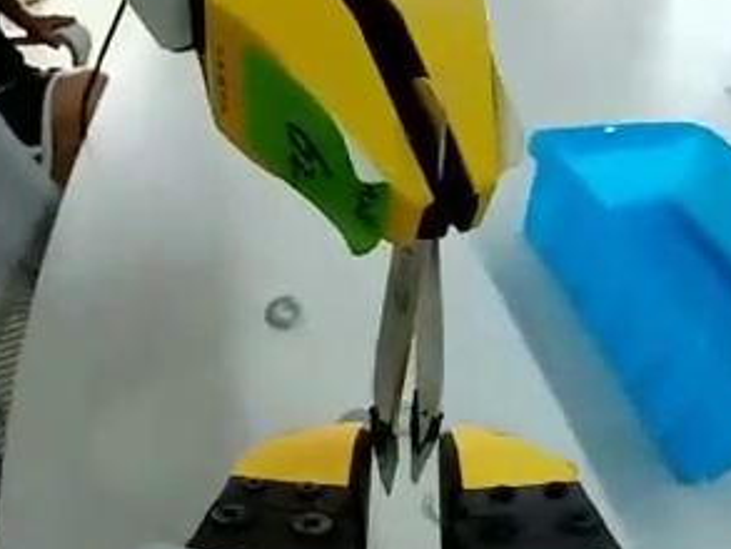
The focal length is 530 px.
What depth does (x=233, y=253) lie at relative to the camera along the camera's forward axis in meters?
0.245

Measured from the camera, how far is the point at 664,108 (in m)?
0.370

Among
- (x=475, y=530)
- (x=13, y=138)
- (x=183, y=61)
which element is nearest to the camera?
(x=475, y=530)

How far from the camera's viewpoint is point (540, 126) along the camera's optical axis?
337 millimetres

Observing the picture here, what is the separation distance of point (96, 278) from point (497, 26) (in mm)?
451

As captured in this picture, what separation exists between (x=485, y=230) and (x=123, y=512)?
0.676 feet

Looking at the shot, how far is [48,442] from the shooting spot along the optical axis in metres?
0.167

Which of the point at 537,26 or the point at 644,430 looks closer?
the point at 644,430

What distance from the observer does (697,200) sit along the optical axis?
25.4 cm

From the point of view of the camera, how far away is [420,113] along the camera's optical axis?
0.073 meters

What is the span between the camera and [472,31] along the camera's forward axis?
7.9 centimetres

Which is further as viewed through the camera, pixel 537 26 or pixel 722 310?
pixel 537 26

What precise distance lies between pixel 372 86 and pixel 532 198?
0.190 m

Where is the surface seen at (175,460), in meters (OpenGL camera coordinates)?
(-0.067, -0.067, -0.170)

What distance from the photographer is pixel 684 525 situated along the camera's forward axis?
0.480ft

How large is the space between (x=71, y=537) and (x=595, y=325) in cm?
21.7

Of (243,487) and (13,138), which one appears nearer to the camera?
(243,487)

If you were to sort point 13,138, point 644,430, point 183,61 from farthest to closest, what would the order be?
point 183,61 > point 13,138 > point 644,430

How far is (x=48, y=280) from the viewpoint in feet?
0.740

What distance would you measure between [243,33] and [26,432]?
18.0 centimetres

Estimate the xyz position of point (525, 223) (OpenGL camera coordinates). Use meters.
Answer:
(0.080, 0.025, -0.256)

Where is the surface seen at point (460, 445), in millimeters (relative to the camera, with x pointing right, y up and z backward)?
(19, -35, -103)

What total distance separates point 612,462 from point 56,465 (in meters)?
0.200
